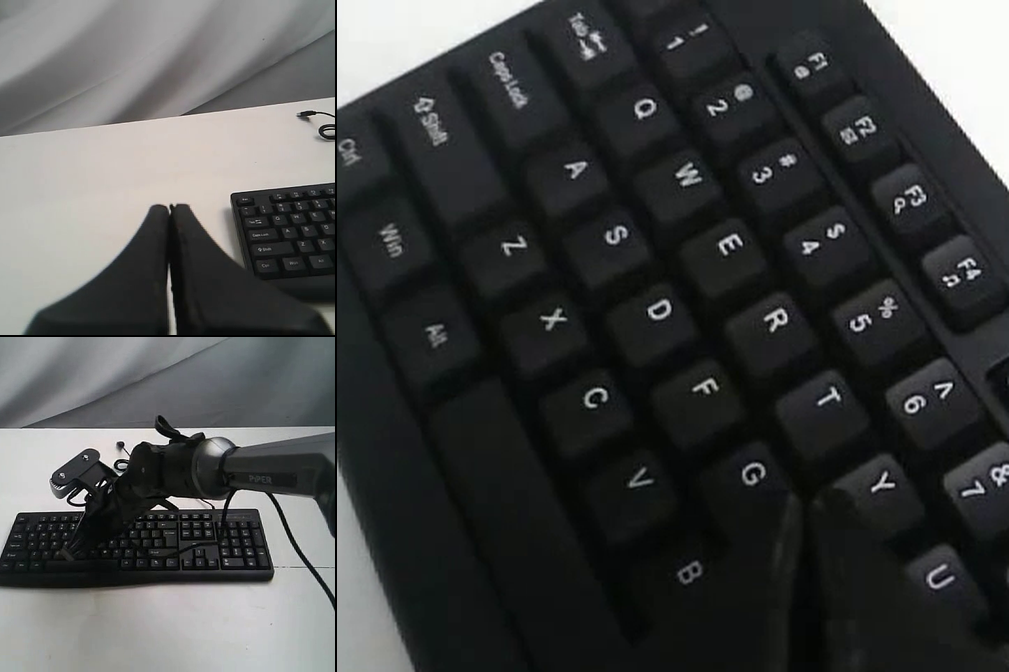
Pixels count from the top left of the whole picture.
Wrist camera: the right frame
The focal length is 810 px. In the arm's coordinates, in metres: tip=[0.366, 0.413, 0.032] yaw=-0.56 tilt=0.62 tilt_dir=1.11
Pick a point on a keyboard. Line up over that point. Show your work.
Keyboard: pixel (660, 315)
Going straight down, the gripper lands at: (806, 591)
Gap right in the image ≈ -0.030 m
Gap up in the image ≈ 0.052 m
Image right, in the arm's axes = (cos(yaw), sin(yaw)) = (cos(-0.56), sin(-0.56)) = (0.847, -0.531)
Image up, in the arm's axes = (-sin(yaw), cos(yaw)) = (0.531, 0.847)
Move = gap right × image right + gap up × image up = -0.030 × (0.847, -0.531) + 0.052 × (0.531, 0.847) = (0.002, 0.060) m
Goal = tip + move = (0.366, 0.413) + (0.002, 0.060) = (0.368, 0.473) m
Distance to move = √(0.002² + 0.060²) = 0.060 m
Already lined up (within 0.02 m)? 0.060 ≥ 0.02, so no
